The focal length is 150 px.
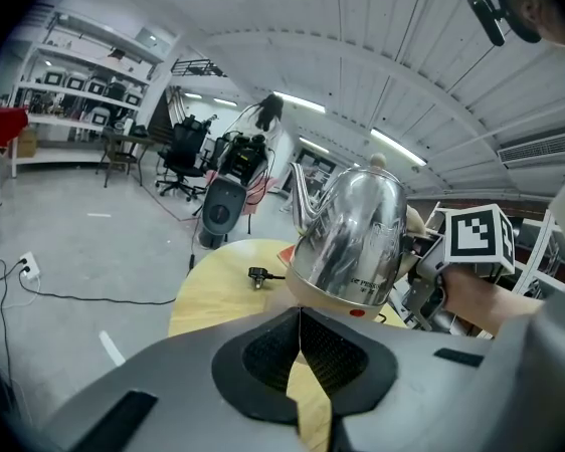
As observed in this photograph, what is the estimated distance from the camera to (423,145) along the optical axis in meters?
2.06

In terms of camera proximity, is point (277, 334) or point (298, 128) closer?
point (277, 334)

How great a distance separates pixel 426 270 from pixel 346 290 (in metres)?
0.10

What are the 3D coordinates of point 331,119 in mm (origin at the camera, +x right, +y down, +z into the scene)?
(1141, -2661, 3201)

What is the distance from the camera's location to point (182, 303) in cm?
17.6

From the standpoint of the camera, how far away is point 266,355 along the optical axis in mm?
69

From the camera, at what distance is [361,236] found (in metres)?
0.15

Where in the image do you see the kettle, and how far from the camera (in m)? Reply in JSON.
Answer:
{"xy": [353, 242], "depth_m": 0.156}

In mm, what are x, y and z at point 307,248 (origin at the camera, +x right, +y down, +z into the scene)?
(30, 28, 184)

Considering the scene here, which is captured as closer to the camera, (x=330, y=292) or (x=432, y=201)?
(x=330, y=292)

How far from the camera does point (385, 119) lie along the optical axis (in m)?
2.20

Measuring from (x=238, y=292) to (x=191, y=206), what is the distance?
7.037 ft

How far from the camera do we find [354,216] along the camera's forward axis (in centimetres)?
16.2

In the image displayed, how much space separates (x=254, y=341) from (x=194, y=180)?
11.517ft

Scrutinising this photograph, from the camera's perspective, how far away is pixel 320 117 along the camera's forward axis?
3530 millimetres

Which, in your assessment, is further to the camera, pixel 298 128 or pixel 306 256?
pixel 298 128

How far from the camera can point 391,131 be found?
7.921 ft

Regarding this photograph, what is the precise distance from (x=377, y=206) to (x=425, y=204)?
4946mm

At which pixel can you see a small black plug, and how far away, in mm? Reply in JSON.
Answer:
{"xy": [249, 273], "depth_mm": 272}
